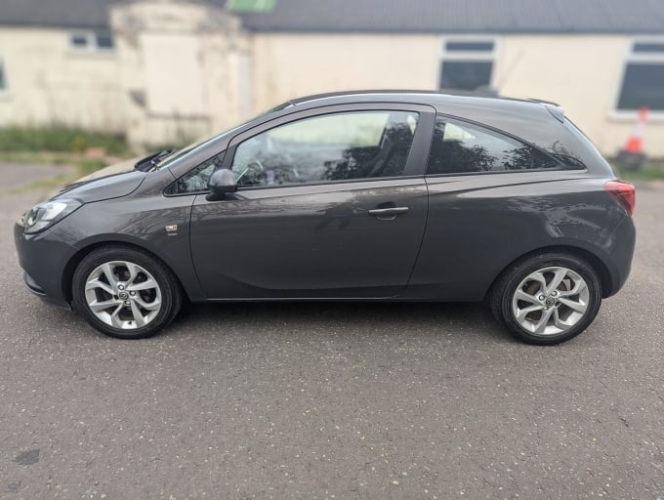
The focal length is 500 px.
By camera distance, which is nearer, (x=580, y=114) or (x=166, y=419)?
(x=166, y=419)

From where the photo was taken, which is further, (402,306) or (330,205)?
(402,306)

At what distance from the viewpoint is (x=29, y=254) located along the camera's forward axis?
3367 millimetres

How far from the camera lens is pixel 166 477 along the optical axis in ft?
7.63

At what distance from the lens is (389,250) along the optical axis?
330 cm

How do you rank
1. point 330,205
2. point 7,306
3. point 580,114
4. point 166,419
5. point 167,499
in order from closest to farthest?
point 167,499 → point 166,419 → point 330,205 → point 7,306 → point 580,114

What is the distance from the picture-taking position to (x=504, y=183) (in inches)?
128

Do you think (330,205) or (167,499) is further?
(330,205)

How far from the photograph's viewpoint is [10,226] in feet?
19.6

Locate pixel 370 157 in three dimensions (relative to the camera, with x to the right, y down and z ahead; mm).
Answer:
(274, -656, 3590)

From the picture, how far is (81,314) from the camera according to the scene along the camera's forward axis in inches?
142

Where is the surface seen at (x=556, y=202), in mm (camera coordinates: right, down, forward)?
(1433, -303, 3227)

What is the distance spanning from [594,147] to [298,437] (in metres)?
2.70

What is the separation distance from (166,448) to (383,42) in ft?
33.9

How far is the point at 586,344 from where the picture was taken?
3508 millimetres

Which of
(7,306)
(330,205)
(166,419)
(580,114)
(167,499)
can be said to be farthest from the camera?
(580,114)

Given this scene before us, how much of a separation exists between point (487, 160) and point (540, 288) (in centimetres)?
93

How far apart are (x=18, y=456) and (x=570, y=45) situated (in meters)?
11.6

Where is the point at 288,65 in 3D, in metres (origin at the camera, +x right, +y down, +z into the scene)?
(-0.98, -4.17, 11.42)

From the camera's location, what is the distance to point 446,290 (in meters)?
3.45

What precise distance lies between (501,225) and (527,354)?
2.92 ft

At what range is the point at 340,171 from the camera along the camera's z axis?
138 inches

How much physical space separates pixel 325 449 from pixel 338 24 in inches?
413
